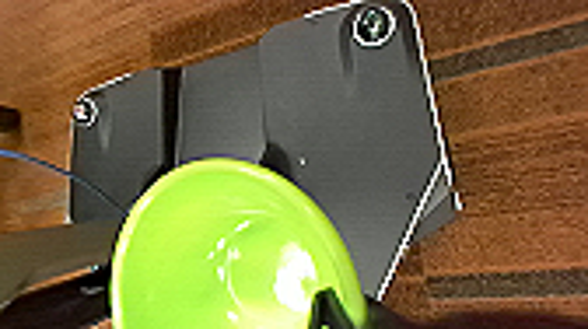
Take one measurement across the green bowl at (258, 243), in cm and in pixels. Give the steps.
True size ≈ 9.9 cm
Endpoints: (117, 243), (341, 243)
Size in the image = 341 − 117 = 224 px
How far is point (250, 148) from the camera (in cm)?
50.9
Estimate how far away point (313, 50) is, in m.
0.461
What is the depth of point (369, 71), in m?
0.425
